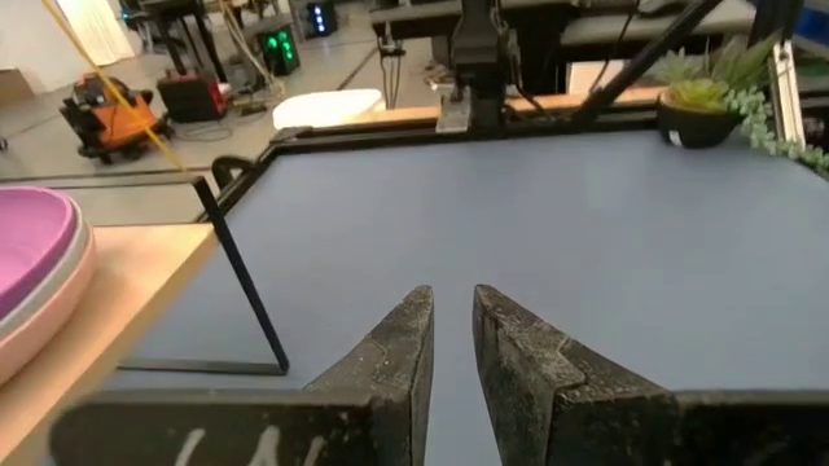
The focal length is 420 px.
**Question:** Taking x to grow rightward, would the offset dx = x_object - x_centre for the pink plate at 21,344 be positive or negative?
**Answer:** Negative

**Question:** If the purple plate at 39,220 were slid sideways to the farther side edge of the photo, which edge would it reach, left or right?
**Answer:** Right

